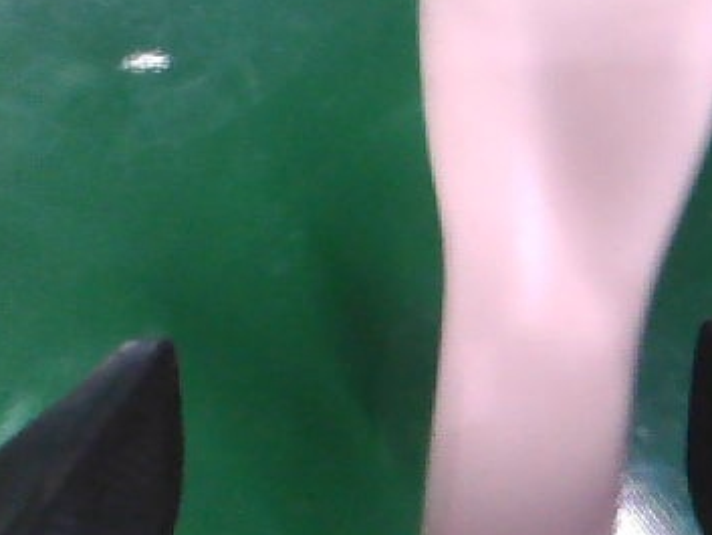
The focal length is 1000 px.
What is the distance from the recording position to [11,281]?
191mm

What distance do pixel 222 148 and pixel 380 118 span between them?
0.029m

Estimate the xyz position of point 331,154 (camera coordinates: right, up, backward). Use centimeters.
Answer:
(-0.4, 2.1, -18.2)

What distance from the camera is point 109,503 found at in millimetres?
105

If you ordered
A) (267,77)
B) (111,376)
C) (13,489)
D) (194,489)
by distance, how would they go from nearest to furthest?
(13,489)
(111,376)
(267,77)
(194,489)

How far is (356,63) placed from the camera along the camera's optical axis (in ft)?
0.574

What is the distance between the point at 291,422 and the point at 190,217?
0.154ft

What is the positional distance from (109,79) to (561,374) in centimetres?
9.9

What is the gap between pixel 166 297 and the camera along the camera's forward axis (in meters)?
0.193

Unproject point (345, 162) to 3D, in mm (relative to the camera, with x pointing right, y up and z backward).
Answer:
(-2, 19, -182)

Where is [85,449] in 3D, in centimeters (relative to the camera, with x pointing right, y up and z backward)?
(-2.5, -1.7, -9.9)

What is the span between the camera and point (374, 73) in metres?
0.175

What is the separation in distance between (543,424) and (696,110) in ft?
0.142

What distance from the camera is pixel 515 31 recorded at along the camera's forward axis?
11.5cm

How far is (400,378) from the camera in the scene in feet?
0.652

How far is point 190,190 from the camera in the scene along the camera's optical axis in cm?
18.5

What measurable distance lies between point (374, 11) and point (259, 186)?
1.53 inches

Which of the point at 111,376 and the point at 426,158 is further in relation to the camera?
the point at 426,158

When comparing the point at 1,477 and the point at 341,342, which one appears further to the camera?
the point at 341,342

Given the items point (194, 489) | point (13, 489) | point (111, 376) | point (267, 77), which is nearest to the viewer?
point (13, 489)

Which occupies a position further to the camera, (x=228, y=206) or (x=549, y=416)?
(x=228, y=206)

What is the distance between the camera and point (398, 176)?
18.3 centimetres
